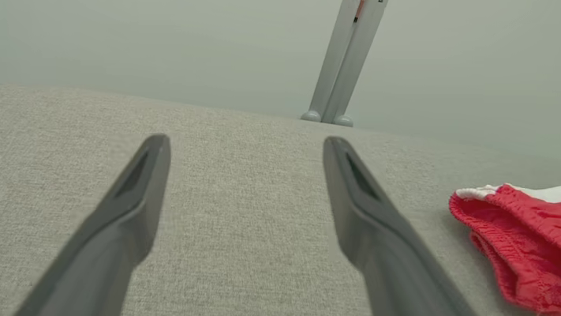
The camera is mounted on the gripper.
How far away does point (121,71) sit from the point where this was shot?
Roughly 0.672 m from the viewpoint.

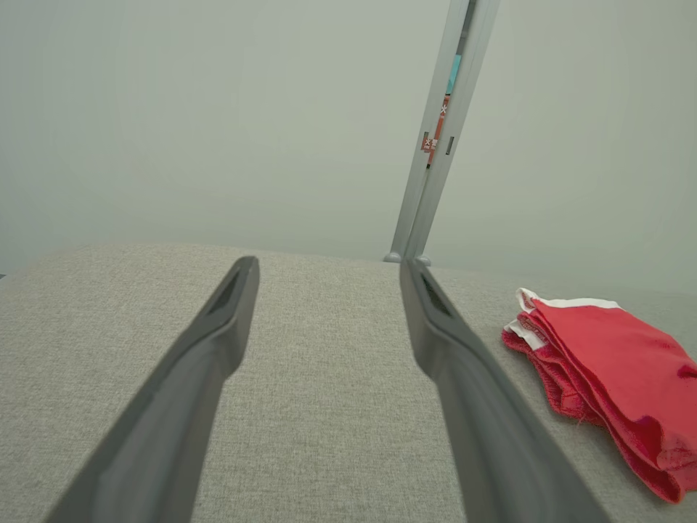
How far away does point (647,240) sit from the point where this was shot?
Roughly 0.842 m from the viewpoint.

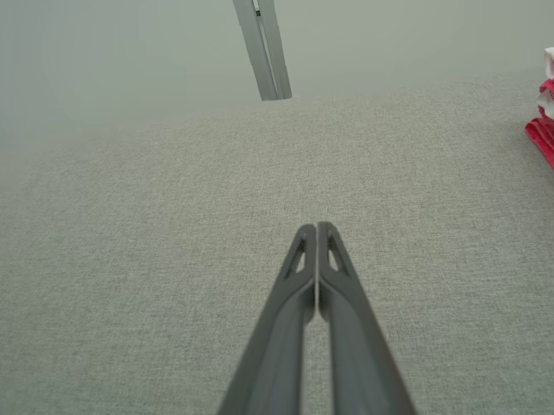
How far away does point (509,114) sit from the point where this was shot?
Roughly 0.283 m from the viewpoint.

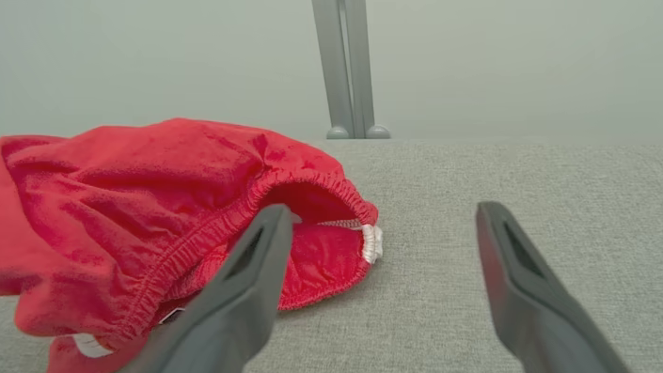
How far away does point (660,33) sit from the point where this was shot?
Roughly 0.594 m from the viewpoint.

